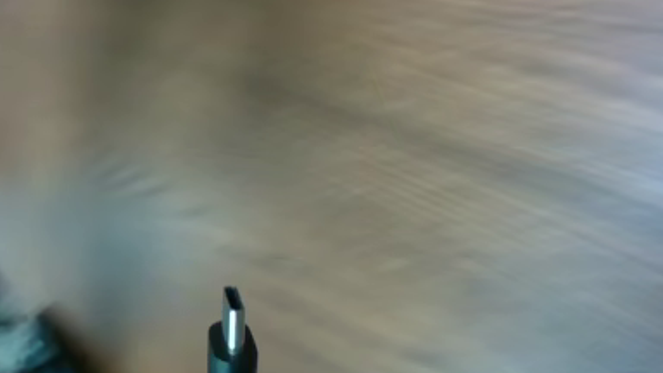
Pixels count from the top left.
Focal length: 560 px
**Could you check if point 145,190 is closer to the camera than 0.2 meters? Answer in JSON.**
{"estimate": false}

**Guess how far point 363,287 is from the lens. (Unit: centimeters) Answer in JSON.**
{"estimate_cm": 26.9}

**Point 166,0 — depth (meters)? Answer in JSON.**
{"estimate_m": 0.368}

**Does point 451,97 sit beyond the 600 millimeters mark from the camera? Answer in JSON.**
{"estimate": false}

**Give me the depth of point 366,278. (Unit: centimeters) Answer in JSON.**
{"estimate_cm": 26.7}

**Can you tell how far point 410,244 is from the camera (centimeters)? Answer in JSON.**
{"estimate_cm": 25.0}

